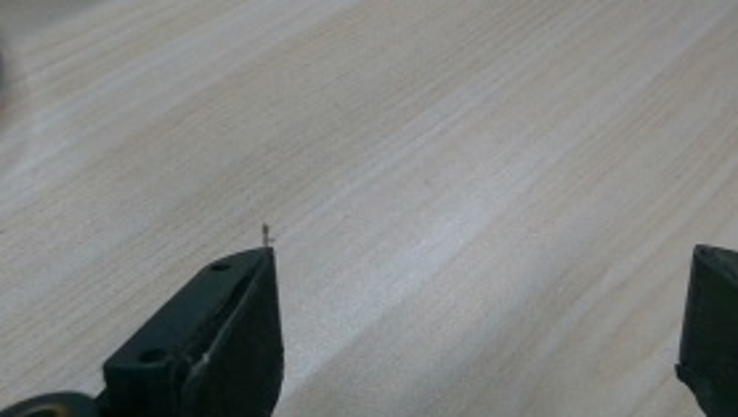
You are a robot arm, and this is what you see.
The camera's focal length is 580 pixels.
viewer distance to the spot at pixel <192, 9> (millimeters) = 182
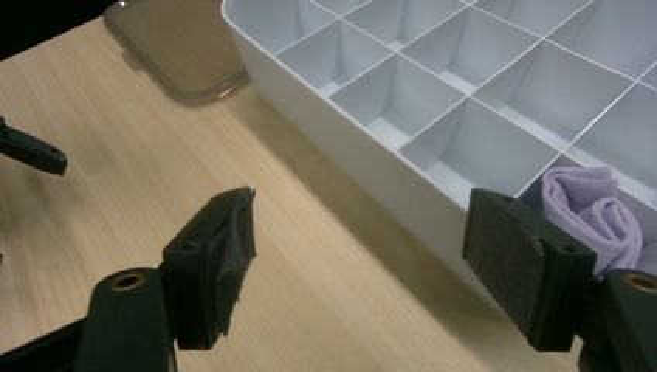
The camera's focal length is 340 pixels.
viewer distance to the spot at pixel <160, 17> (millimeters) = 384
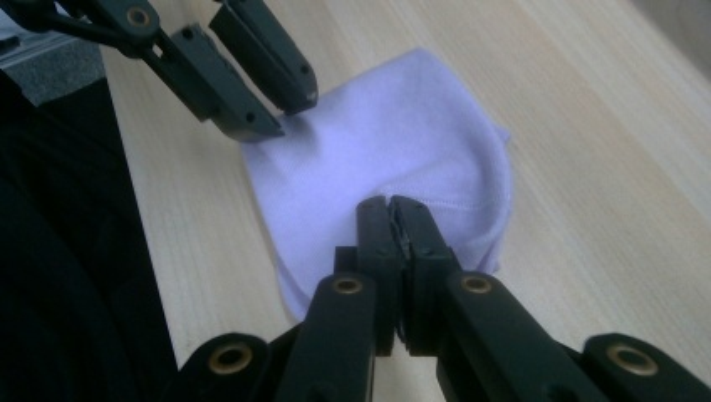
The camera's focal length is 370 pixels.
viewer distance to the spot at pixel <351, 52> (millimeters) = 168
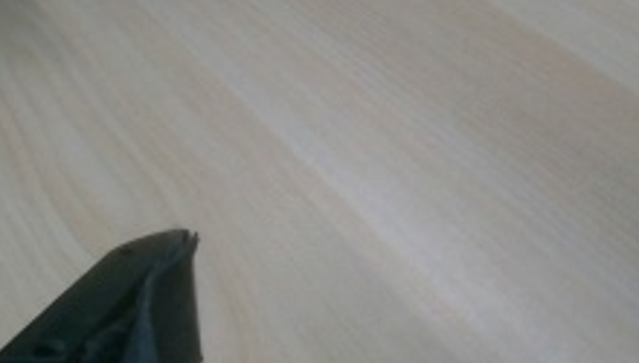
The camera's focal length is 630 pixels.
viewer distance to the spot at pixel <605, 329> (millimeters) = 137
